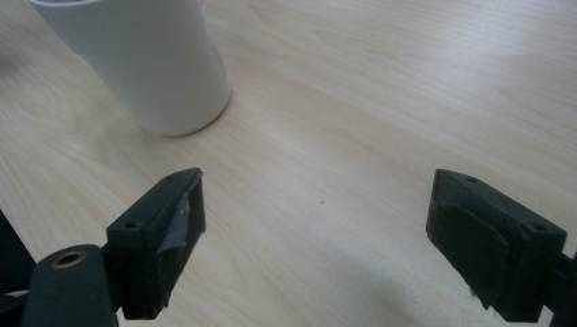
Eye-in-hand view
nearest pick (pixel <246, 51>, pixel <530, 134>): Pixel <530, 134>.
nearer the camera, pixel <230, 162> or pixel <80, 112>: Pixel <230, 162>.
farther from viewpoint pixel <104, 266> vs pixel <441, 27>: Pixel <441, 27>.
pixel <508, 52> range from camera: 8.5 inches.
